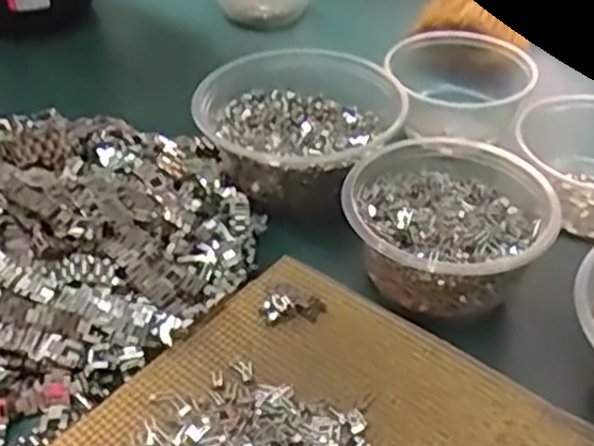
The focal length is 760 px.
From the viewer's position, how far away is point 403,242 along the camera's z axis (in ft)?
1.300

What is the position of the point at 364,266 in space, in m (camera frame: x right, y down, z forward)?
(0.038, 0.024, 0.427)

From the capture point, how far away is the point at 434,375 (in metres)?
0.380

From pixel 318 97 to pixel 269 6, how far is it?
0.625 feet

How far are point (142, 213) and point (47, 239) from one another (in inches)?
2.02

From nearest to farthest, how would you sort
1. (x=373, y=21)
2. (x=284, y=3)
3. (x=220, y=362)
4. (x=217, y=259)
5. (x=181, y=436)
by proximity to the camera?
1. (x=181, y=436)
2. (x=220, y=362)
3. (x=217, y=259)
4. (x=284, y=3)
5. (x=373, y=21)

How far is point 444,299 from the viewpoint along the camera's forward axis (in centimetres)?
39.2

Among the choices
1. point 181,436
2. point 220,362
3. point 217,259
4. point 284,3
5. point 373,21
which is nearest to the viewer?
point 181,436

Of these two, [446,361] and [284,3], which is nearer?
[446,361]

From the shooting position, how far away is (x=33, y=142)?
436mm

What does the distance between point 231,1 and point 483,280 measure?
1.308 ft

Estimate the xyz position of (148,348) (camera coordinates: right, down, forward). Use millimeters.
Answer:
(-75, 64, 387)

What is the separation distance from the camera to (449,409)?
364 millimetres

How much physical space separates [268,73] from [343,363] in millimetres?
234

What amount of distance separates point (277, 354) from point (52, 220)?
0.456 ft

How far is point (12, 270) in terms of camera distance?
15.38 inches

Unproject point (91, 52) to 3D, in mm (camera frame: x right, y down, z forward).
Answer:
(-198, -163, 731)

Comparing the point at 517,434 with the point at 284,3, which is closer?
the point at 517,434

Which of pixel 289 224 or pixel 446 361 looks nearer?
pixel 446 361

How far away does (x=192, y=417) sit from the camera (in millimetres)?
357

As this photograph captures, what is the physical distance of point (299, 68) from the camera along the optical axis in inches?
21.15

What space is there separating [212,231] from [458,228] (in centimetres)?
14.3

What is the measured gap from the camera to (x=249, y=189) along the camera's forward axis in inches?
19.02
